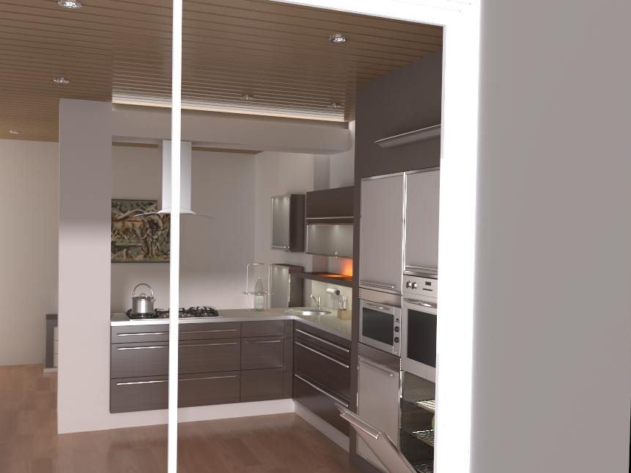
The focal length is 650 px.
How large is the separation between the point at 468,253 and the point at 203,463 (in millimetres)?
2935

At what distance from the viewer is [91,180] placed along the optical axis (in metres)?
5.26

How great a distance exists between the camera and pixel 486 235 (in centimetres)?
257

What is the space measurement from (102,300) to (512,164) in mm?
3783

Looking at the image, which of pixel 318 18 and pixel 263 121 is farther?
pixel 263 121

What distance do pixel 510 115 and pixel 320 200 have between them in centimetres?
345

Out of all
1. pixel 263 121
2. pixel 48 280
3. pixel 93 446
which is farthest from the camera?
pixel 48 280

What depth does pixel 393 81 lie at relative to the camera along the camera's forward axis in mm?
4169

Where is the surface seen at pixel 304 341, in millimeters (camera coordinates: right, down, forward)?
(-93, 911, 5617)

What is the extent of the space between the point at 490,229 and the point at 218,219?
6409mm

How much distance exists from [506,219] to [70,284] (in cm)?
380

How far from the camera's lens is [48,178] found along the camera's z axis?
7853mm

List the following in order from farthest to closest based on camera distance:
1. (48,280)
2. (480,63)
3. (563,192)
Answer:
(48,280) > (563,192) > (480,63)

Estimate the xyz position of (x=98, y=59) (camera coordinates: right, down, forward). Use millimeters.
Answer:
(-1325, -1083, 3962)

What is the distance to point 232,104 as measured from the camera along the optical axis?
211 inches

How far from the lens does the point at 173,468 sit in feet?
7.01

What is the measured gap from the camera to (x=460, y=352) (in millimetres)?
2553

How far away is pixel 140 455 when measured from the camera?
15.6ft

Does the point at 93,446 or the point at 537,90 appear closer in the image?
the point at 537,90

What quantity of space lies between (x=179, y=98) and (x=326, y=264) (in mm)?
4561

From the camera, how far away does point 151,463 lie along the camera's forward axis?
15.0ft

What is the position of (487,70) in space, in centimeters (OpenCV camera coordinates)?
(66, -64, 255)
